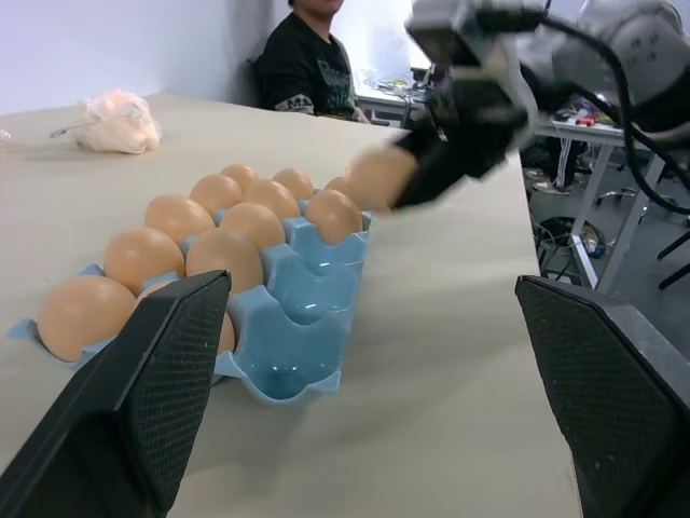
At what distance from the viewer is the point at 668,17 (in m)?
0.266

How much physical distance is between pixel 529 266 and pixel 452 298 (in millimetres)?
98

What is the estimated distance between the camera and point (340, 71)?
1.223m

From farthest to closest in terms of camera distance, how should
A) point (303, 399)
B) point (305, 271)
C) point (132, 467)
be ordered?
point (305, 271), point (303, 399), point (132, 467)

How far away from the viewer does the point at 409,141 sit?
27.7 cm

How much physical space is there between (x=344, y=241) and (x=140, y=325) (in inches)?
8.61

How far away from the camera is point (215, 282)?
96 millimetres

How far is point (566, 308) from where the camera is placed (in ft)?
0.270

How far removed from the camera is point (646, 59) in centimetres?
27.5

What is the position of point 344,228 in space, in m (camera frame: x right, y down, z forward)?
(0.001, -0.021, 0.288)

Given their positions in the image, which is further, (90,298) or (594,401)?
(90,298)

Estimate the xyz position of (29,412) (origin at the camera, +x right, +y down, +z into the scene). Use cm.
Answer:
(-13.5, 6.7, 18.2)

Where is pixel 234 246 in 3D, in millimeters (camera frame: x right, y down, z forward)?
(-54, -6, 214)

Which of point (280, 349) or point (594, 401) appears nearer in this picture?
point (594, 401)

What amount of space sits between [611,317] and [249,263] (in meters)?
0.171

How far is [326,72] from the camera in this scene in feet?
3.869

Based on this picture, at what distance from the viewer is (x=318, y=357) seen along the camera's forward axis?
0.196 metres

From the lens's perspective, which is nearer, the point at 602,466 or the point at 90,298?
the point at 602,466

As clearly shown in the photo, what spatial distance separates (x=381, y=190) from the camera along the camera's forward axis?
26.6 cm

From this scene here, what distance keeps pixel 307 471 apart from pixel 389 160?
0.584ft

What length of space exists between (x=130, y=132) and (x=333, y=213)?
1.220 ft

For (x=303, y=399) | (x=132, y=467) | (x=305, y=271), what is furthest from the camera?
(x=305, y=271)

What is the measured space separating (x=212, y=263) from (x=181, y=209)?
67 mm
